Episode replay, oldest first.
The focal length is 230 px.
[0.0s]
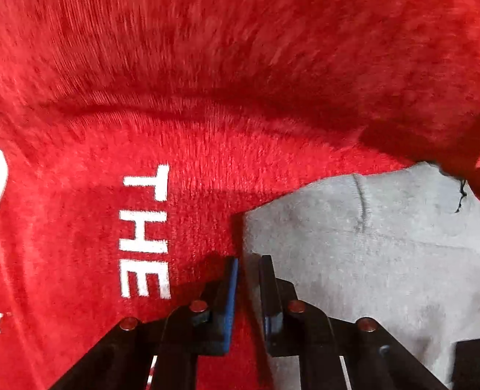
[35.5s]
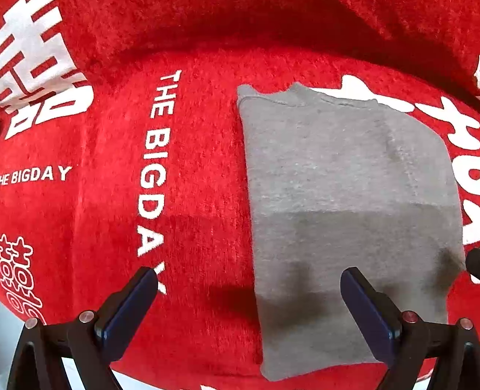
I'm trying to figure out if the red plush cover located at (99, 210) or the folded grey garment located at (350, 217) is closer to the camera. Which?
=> Between the folded grey garment located at (350, 217) and the red plush cover located at (99, 210), the nearer to the camera turns out to be the folded grey garment.
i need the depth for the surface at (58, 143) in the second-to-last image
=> From the look of it, the surface at (58, 143) in the second-to-last image is 15.4 cm from the camera.
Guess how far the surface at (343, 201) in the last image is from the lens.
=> The surface at (343, 201) in the last image sits 17.9 cm from the camera.
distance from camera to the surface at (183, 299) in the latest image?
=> From the lens, the surface at (183, 299) in the latest image is about 22.6 cm away.
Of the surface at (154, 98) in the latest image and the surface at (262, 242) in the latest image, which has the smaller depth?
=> Between the surface at (154, 98) in the latest image and the surface at (262, 242) in the latest image, the lens is nearest to the surface at (262, 242) in the latest image.
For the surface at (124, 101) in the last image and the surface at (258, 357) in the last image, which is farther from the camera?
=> Between the surface at (124, 101) in the last image and the surface at (258, 357) in the last image, the greater distance from the camera belongs to the surface at (124, 101) in the last image.
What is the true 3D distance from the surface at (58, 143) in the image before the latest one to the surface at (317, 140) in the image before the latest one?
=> Measured point to point, the surface at (58, 143) in the image before the latest one and the surface at (317, 140) in the image before the latest one are 22.7 cm apart.
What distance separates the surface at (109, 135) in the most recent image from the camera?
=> The distance between the lens and the surface at (109, 135) in the most recent image is 31.0 cm.
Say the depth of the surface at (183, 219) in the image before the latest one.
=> The distance from the camera to the surface at (183, 219) in the image before the latest one is 15.1 cm.
